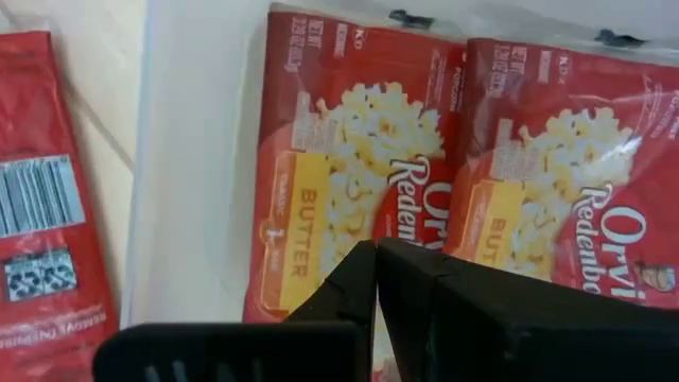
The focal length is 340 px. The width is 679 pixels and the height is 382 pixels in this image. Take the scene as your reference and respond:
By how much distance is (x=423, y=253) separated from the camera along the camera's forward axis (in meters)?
0.085

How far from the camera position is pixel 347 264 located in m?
0.085

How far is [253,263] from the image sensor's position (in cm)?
13.9

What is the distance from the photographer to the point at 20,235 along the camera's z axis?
0.148 m

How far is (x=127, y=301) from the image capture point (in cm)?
16.1

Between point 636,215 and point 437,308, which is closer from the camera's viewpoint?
point 437,308

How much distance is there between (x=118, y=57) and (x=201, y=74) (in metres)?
0.041

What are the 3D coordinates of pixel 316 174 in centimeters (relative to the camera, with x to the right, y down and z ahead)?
(-1.0, -0.8, 13.4)

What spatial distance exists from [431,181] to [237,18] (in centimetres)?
11.4

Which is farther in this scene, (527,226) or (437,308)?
(527,226)

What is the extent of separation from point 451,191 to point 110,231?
0.158 meters

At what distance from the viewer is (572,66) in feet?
0.440

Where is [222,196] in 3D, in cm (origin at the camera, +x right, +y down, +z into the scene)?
(-5.7, 0.1, 16.3)

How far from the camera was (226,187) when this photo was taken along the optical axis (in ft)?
0.535

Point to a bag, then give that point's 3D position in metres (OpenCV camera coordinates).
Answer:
[340, 228], at (-0.001, 0.014, 0.137)

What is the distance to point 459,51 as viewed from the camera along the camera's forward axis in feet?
0.436
